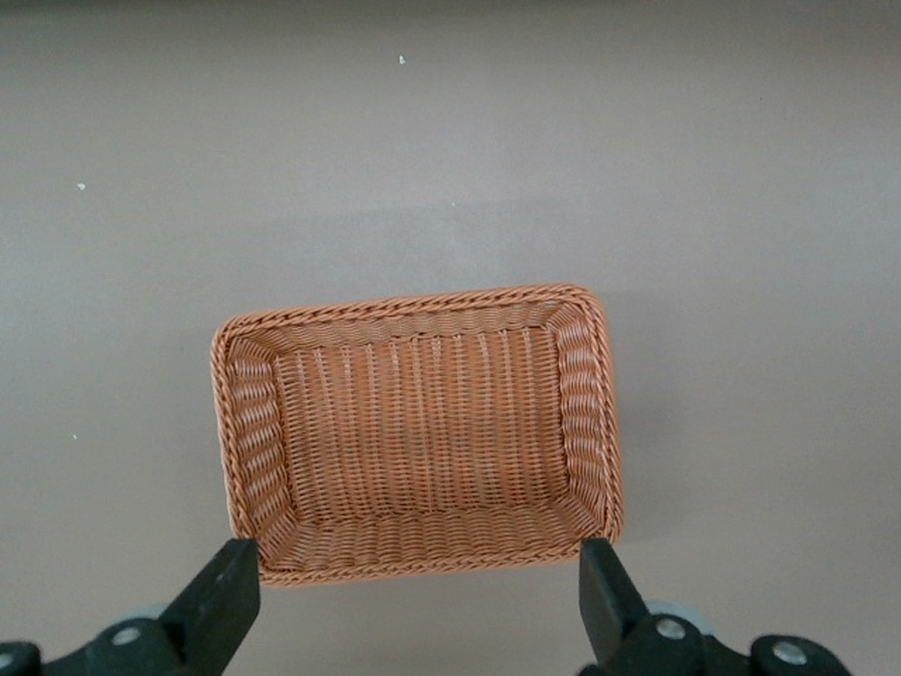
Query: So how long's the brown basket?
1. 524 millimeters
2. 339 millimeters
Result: 2. 339 millimeters
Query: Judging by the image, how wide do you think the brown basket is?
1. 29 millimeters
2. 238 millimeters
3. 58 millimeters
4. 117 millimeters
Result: 2. 238 millimeters
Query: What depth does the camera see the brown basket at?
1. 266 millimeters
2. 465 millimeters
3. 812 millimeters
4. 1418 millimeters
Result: 2. 465 millimeters
